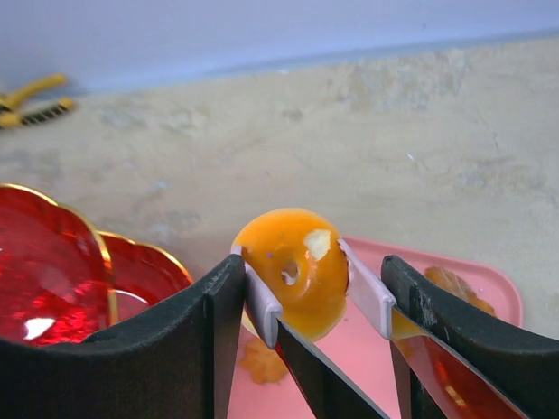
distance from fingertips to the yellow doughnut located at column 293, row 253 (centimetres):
0.9
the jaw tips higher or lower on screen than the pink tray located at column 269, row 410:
higher
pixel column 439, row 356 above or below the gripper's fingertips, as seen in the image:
below
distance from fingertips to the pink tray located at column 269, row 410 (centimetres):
20.0
